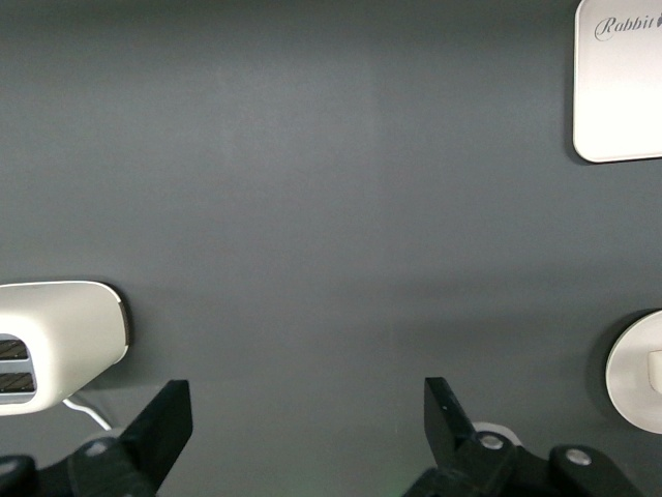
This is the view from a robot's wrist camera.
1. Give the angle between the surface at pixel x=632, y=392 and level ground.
About 14°
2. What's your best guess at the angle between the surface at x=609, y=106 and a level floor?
About 1°
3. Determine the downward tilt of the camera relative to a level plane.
About 80°
